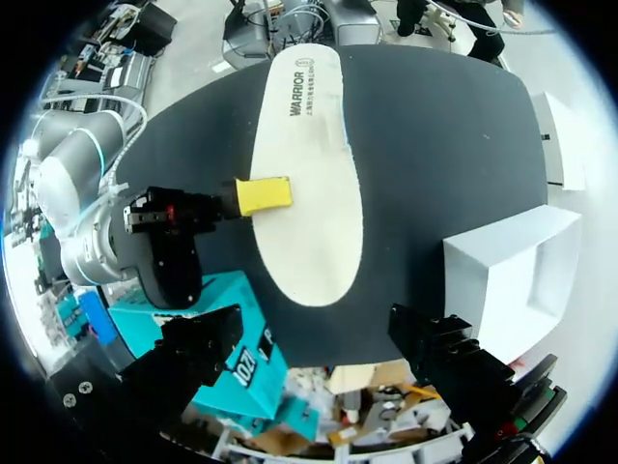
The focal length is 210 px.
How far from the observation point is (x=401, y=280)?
1.152ft

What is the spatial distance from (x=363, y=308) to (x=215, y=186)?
36.6cm

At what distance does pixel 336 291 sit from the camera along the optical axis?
152mm

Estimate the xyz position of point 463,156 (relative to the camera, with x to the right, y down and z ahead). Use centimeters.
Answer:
(27.0, -14.9, 27.9)

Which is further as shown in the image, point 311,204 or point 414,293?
point 414,293

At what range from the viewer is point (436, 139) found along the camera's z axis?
0.280 metres

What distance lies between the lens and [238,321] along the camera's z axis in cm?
9.6

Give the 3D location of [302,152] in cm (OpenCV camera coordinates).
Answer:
(-0.9, -6.5, 14.5)

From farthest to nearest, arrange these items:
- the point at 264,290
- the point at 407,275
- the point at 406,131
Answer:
the point at 264,290, the point at 407,275, the point at 406,131

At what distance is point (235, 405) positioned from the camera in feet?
1.104

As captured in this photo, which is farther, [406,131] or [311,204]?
[406,131]

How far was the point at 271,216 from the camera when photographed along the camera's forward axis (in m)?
0.151

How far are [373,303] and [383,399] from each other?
1390 mm

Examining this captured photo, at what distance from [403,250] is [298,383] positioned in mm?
1306

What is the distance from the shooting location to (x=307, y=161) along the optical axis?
0.145m

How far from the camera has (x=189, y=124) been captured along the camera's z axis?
31.5 centimetres

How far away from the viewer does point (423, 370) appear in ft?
0.198

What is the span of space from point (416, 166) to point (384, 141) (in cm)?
6.8

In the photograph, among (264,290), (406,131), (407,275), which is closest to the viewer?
(406,131)

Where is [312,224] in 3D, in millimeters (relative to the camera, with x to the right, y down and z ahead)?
(-2, -10, 150)

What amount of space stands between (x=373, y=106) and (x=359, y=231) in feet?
0.851

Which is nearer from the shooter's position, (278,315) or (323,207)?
(323,207)

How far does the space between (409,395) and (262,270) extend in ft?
6.414
